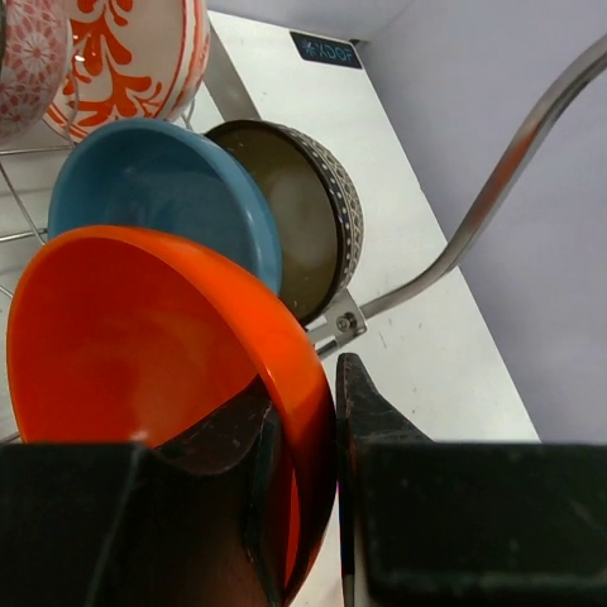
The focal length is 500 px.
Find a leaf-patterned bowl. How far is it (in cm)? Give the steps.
Location: (311, 195)
Opposite edges: (262, 122), (340, 291)
Apparent size = sqrt((340 - 262)^2 + (291 - 122)^2) = 186 px
Actual size ≈ 8.9 cm
Distance from the camera = focal length * actual size / apparent size = 500 * 8.9 / 186 = 23.9 cm
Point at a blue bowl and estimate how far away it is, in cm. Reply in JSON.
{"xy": [139, 173], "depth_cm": 22.9}
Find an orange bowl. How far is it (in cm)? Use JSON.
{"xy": [139, 329], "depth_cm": 16.1}
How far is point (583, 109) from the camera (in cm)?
51.0
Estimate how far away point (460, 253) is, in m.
0.269
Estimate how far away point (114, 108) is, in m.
0.279
